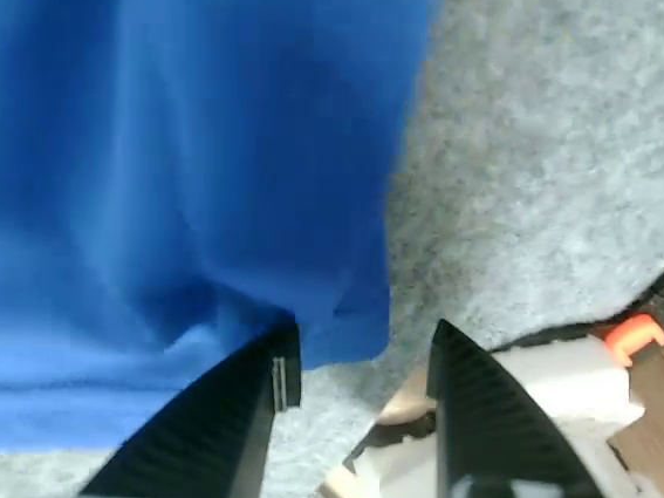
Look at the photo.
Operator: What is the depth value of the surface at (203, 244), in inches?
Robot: I'd say 4.5 inches.
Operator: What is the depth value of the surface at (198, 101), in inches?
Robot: I'd say 3.5 inches.
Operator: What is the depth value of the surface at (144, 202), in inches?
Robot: I'd say 4.0 inches.
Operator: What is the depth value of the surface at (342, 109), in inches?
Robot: I'd say 3.8 inches.
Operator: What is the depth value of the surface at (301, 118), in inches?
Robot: I'd say 3.8 inches.
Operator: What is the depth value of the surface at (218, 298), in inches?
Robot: I'd say 5.1 inches.
